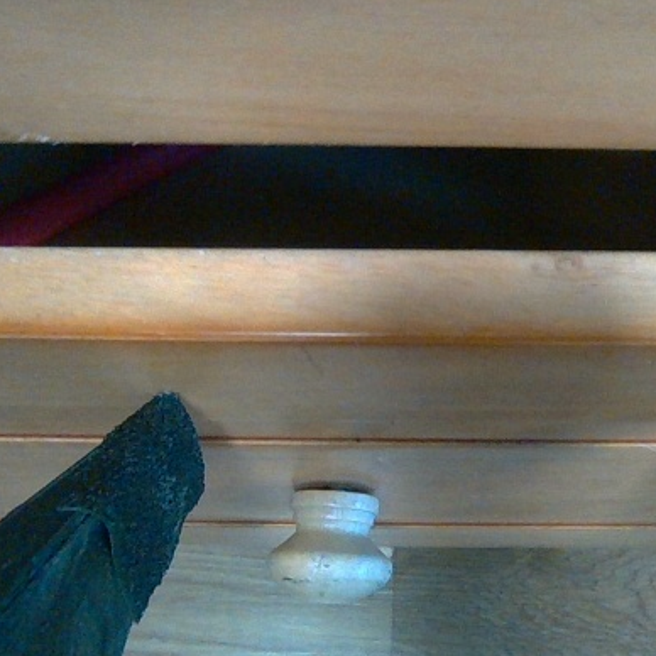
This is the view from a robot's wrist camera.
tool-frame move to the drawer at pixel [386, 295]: left: 0.8 centimeters; up: 2.8 centimeters; back: 1.1 centimeters
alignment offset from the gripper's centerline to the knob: left: 1.8 centimeters; down: 3.1 centimeters
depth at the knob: 11.7 centimeters
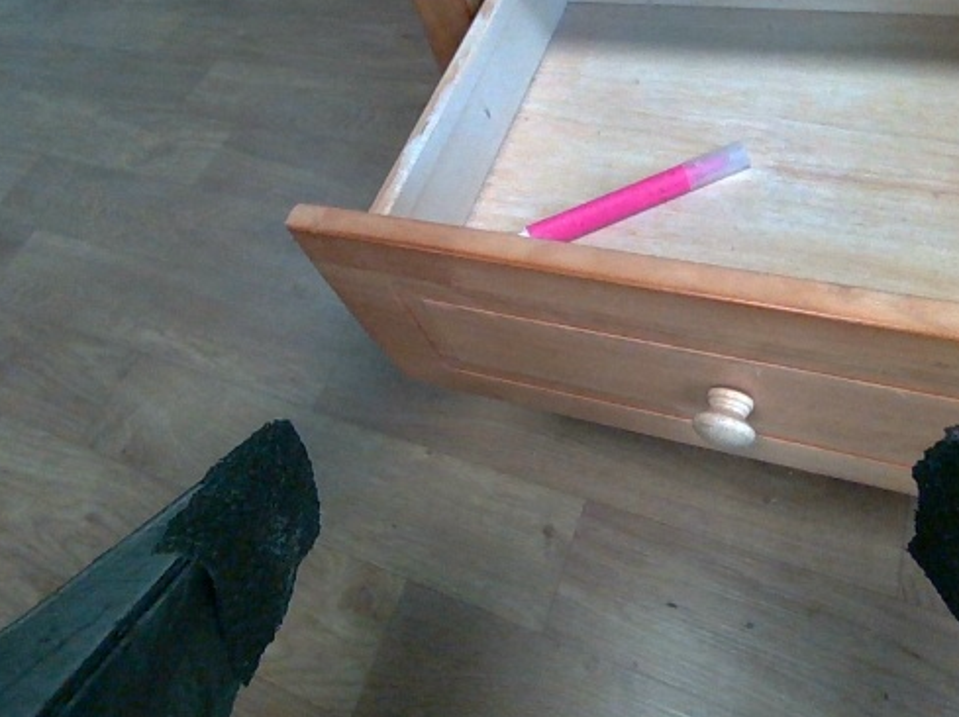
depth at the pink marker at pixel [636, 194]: 42.4 centimeters
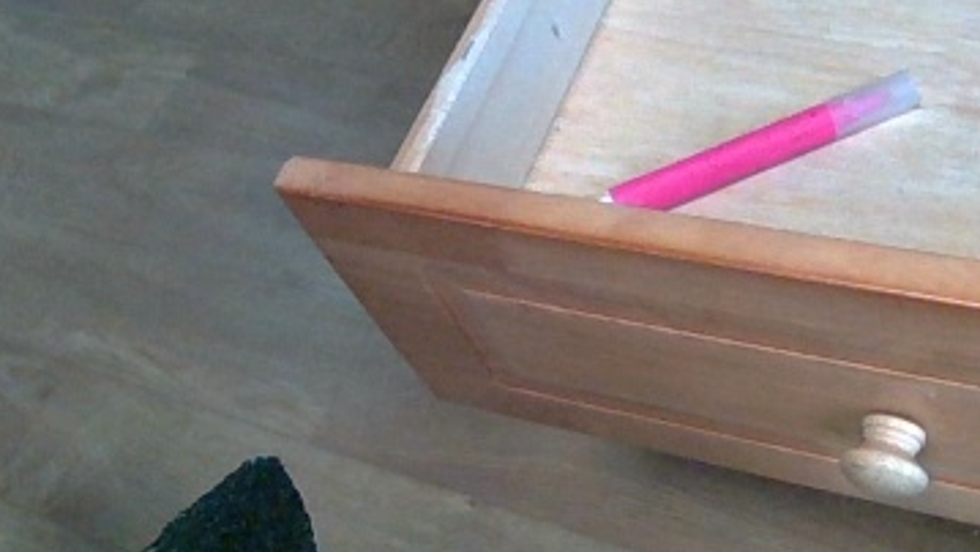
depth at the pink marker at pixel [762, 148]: 42.3 centimeters
